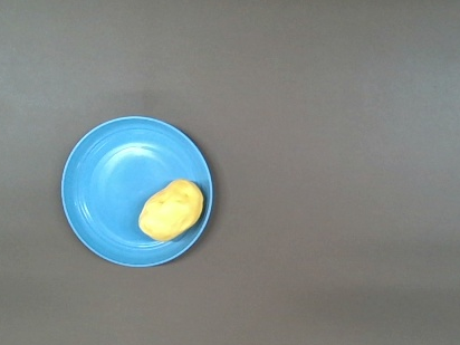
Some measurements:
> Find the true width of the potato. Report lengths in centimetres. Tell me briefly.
To grasp the potato, the gripper must open about 6.0 cm.
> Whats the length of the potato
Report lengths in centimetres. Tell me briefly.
Based on the photo, the length of the potato is estimated at 8.8 cm.
